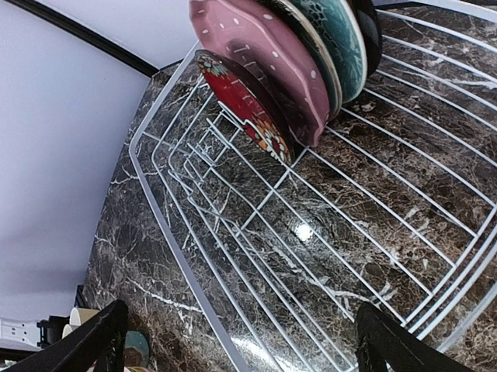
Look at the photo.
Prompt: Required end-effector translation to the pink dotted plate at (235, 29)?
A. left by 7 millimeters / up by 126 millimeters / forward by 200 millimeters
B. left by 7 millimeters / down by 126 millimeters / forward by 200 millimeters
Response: A

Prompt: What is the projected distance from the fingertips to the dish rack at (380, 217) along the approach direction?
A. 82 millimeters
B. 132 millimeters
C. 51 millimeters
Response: B

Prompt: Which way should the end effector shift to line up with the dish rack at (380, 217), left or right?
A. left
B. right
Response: B

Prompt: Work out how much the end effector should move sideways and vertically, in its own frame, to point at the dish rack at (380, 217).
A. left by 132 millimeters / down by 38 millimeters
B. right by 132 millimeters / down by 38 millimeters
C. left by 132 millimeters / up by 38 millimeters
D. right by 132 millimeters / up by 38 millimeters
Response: B

